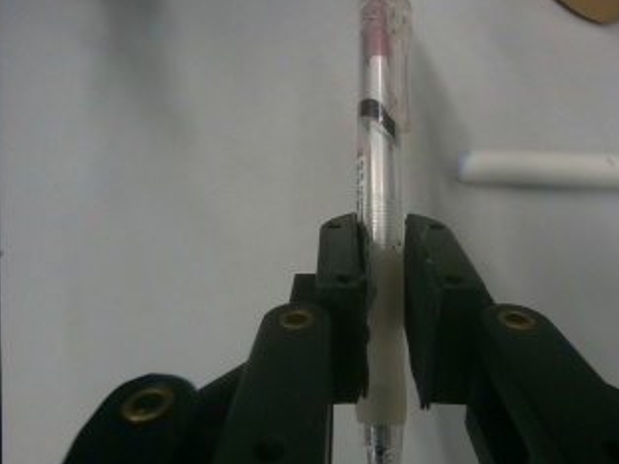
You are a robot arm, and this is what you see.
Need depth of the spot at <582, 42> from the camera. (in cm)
17.2 cm
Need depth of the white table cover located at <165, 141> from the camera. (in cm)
19.6 cm
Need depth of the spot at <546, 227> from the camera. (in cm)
15.0 cm
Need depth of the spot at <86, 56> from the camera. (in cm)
22.4 cm
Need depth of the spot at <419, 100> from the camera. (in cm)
17.8 cm
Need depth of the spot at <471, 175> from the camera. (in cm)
15.4 cm
